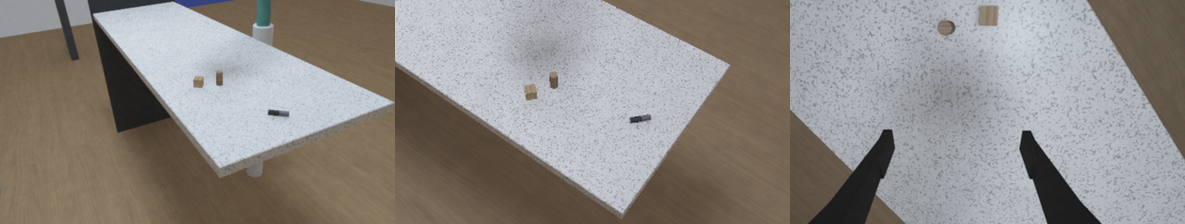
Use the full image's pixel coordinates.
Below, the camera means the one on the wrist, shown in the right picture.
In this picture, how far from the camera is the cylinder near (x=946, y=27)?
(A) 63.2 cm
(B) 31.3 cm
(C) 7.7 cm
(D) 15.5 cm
B

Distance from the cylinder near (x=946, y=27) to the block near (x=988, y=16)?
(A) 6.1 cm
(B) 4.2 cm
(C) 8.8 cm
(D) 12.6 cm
A

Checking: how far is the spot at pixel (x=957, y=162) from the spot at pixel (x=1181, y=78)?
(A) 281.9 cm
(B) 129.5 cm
B

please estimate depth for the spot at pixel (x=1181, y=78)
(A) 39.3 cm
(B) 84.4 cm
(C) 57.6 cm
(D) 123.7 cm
D

